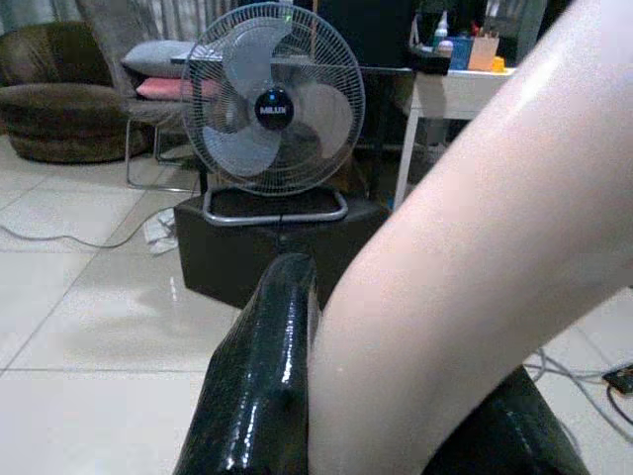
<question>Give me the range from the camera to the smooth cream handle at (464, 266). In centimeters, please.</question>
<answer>Roughly 6.6 centimeters.</answer>
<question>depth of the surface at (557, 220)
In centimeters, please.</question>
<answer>The surface at (557, 220) sits about 6.6 centimeters away.</answer>
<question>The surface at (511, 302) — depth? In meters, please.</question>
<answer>0.069 meters, roughly.</answer>
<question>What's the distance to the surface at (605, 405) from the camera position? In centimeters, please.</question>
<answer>It's 91.2 centimeters away.</answer>
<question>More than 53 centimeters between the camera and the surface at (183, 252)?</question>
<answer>Yes.</answer>
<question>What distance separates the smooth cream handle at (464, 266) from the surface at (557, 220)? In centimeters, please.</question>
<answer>Just about 1.7 centimeters.</answer>
